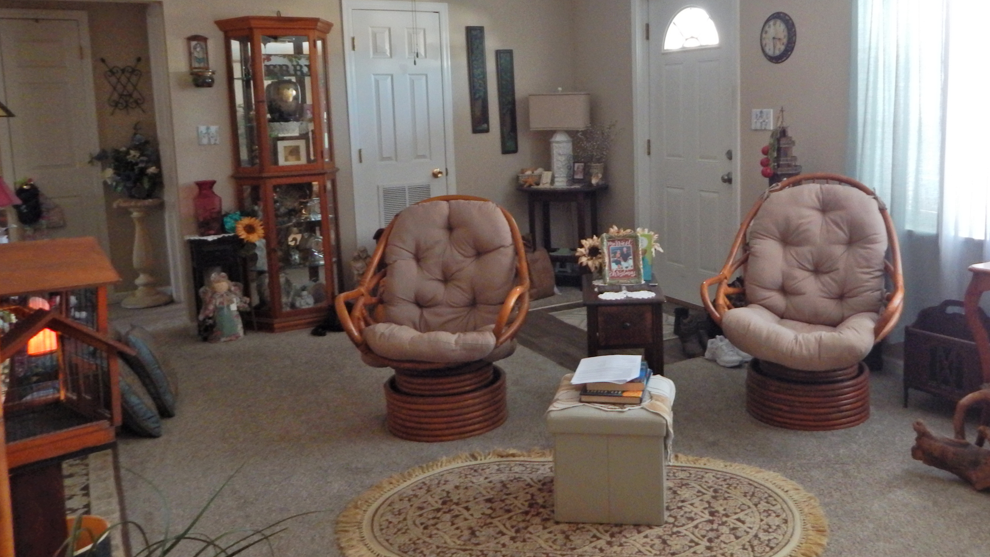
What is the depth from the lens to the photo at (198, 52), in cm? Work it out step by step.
Edge pixels: (196, 34), (199, 70)
Physical size across the view ≈ 21.5 cm
Apparent size = √((199 − 196)² + (70 − 34)²) = 36 px
Focal length ≈ 770 px
Depth = focal length × physical size / apparent size = 770 × 21.5 / 36 = 459.9 cm
